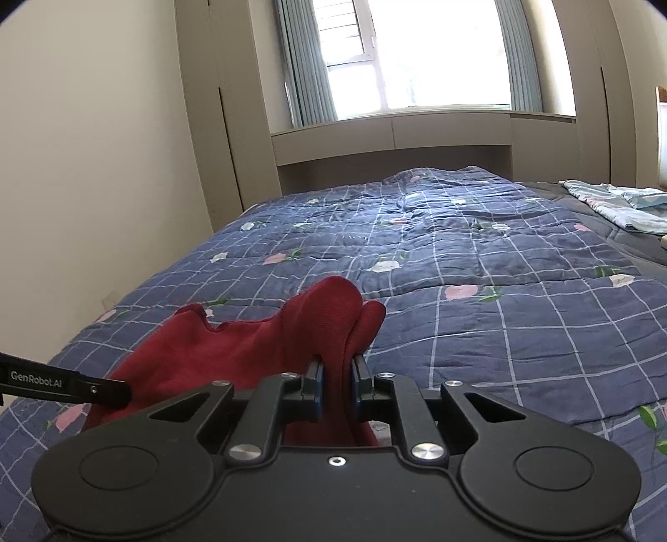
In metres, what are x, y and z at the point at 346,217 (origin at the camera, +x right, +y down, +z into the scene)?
(0.018, -0.183, 0.807)

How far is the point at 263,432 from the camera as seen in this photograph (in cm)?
6.4

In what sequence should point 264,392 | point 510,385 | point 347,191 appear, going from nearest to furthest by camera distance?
point 264,392 → point 510,385 → point 347,191

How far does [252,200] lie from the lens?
1.848m

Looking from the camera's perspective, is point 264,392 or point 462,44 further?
point 462,44

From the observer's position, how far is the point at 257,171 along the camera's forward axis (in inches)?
69.22

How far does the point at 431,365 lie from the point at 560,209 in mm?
565

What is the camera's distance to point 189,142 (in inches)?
66.41

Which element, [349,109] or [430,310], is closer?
[430,310]

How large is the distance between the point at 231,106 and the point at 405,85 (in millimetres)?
1231

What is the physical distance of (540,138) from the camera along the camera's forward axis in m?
1.363

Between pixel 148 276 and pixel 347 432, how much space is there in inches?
63.76

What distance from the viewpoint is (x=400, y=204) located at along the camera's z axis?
0.843 meters

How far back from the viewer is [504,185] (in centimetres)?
82.7

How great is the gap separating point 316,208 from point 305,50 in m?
1.630

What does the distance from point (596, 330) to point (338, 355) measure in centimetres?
28.5

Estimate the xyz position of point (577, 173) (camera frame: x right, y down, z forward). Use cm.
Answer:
(144.2, -68.5, 138.2)

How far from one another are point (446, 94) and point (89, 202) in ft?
7.489

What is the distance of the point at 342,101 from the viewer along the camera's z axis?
2003 mm

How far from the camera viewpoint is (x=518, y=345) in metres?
0.250

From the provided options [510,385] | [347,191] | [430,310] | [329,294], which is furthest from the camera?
[347,191]

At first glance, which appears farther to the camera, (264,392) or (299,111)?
(299,111)

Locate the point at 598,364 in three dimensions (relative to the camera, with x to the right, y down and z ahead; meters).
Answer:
(0.233, 0.069, 0.201)
